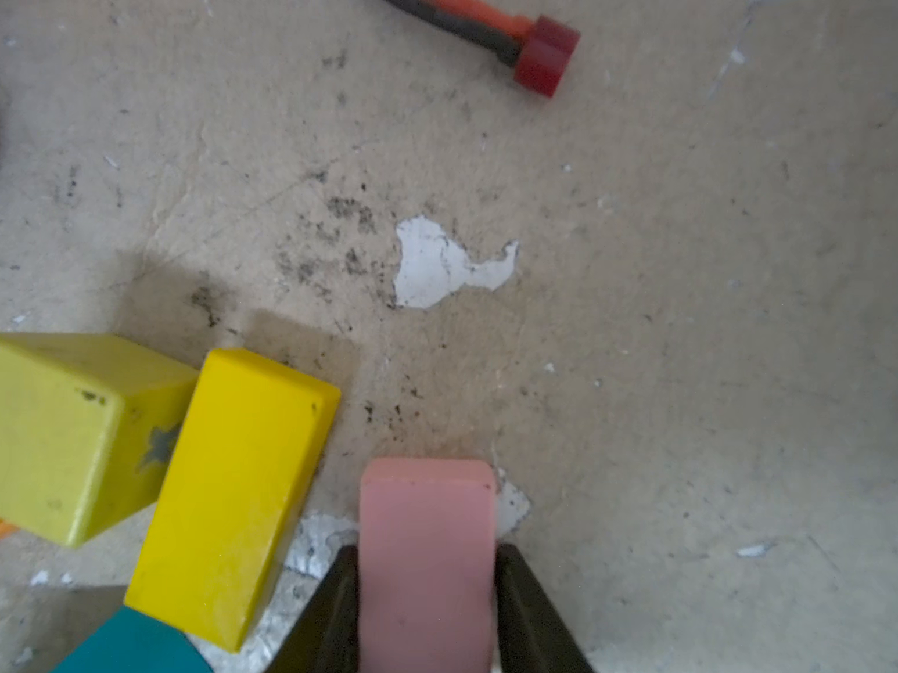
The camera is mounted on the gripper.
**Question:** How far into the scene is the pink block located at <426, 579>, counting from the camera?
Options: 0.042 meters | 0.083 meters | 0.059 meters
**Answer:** 0.083 meters

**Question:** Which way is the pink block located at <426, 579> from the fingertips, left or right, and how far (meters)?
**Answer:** Right: 0.001 meters

